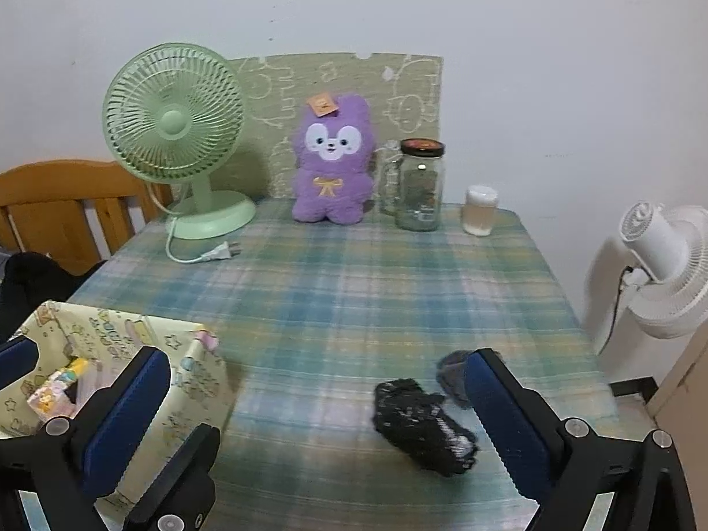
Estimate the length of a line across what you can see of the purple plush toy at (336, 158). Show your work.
Physical size ≈ 12.1 cm
Edge pixels: (297, 158), (370, 158)
Apparent size = 370 - 297 = 73 px
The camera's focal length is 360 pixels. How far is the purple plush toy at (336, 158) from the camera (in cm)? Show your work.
Distance = focal length · physical size / apparent size = 360 · 12.1 / 73 = 59.7 cm
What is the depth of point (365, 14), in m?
0.505
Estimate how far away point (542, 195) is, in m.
0.608
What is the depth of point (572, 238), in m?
0.637
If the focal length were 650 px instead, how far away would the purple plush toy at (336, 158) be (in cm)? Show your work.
Distance = focal length · physical size / apparent size = 650 · 12.1 / 73 = 107.7 cm
